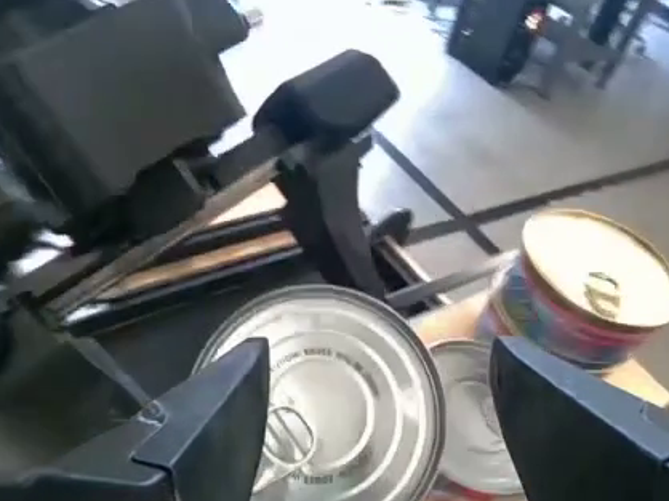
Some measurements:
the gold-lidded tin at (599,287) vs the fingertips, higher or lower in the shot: Higher.
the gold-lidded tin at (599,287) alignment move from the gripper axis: Right by 12.0 centimeters, down by 4.2 centimeters.
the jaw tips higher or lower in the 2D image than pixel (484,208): Lower.
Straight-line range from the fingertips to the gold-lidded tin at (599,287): 19.9 centimeters.
